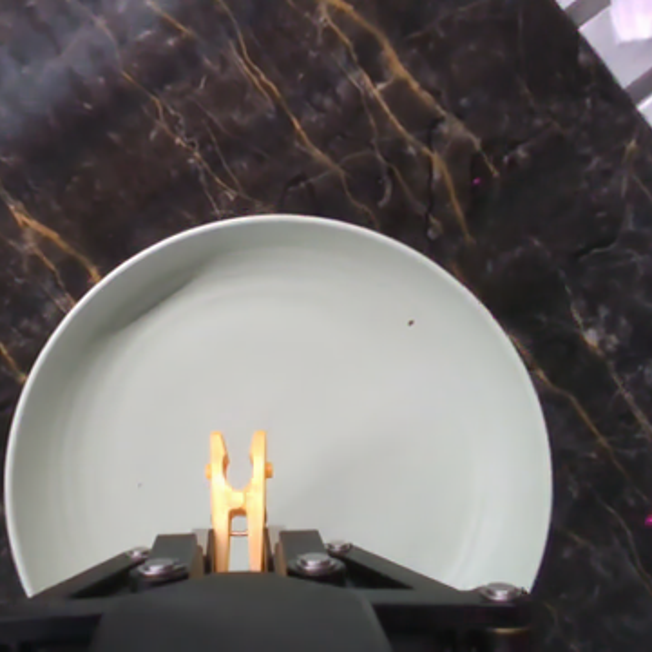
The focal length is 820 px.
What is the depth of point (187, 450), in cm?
32.0
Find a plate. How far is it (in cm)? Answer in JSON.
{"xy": [279, 326], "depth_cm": 31.9}
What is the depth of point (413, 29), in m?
0.322
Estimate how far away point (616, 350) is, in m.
0.327
